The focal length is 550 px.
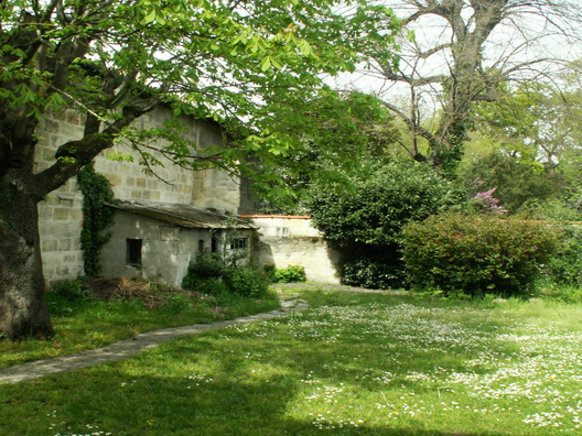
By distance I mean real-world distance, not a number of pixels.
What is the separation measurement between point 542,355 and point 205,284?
6.71m

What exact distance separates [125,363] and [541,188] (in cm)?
2561

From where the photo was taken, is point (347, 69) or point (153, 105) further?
point (153, 105)

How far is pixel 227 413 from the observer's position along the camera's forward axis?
4730 mm

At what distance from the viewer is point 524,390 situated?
5.53 metres

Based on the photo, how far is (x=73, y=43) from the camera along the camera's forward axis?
7.00 meters

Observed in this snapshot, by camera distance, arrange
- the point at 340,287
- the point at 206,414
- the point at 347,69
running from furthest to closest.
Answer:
the point at 340,287 > the point at 347,69 > the point at 206,414

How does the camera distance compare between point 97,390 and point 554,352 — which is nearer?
point 97,390

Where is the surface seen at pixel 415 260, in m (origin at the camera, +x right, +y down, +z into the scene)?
(3.13, 1.07, 14.01)

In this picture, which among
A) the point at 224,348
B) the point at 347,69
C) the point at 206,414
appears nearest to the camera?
the point at 206,414

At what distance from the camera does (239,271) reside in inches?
490

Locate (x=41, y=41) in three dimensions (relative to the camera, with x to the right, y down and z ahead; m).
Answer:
(-2.68, -1.90, 5.77)

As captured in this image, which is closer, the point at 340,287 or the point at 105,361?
the point at 105,361

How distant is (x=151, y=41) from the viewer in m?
6.94

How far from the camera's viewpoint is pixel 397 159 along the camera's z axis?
56.0 ft

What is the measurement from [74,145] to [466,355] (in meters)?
5.83

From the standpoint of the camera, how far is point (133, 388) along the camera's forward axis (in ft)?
17.4

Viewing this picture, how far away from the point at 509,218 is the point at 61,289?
1046 cm

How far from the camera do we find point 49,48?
257 inches

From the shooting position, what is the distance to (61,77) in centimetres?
702

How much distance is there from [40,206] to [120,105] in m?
3.57

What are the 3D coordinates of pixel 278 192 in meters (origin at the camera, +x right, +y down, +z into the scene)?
(-0.14, -0.29, 6.14)

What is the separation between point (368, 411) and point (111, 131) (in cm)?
459
